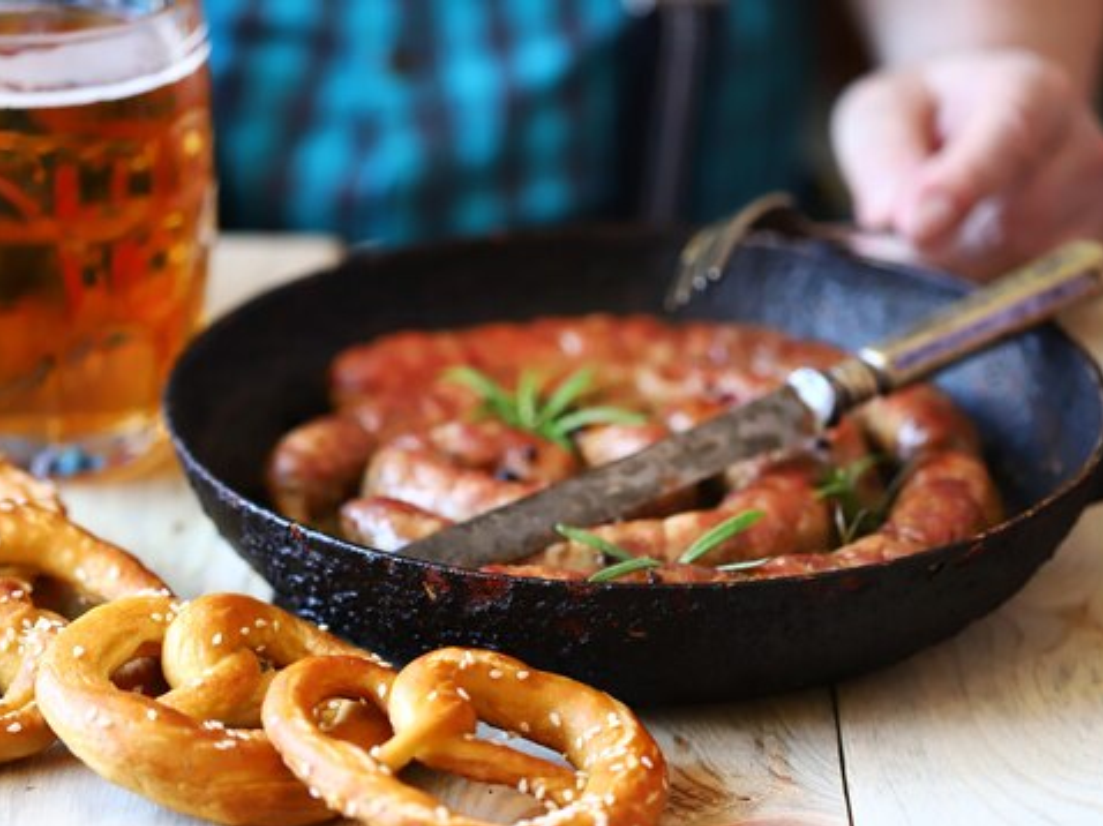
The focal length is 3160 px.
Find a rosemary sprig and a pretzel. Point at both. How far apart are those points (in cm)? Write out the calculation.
Rosemary sprig: at (541, 404), depth ≈ 90.2 cm
Pretzel: at (448, 741), depth ≈ 72.4 cm
Difference in the image plane ≈ 8.5 cm
Depth difference = 90.2 - 72.4 = 17.8 cm
Distance = √(difference in the image plane² + depth difference²) = √(8.5² + 17.8²) = 19.7 cm
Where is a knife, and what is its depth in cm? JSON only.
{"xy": [776, 414], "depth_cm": 84.7}
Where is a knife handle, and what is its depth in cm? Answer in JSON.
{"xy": [963, 328], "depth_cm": 87.9}
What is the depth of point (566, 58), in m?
1.153
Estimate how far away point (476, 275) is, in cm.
97.5
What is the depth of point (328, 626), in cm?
78.7
